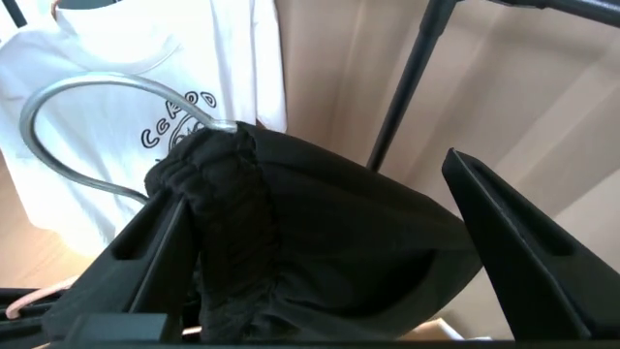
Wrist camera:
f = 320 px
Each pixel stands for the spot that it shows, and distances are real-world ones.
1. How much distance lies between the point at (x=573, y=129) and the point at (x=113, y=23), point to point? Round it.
~71 cm
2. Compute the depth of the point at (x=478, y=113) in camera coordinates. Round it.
~57 cm
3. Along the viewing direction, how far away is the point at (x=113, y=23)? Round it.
~39 cm
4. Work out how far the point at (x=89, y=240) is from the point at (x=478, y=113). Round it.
~73 cm
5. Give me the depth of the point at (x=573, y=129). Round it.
~51 cm
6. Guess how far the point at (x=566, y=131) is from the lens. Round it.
~52 cm
